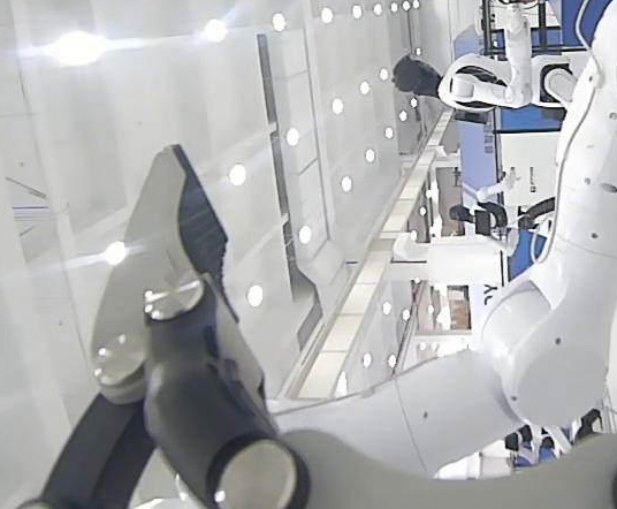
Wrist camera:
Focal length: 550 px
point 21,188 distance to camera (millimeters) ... 5356
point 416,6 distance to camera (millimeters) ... 7520
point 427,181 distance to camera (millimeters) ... 7386
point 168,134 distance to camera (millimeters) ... 6170
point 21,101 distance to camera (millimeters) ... 5242
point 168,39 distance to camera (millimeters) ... 6062
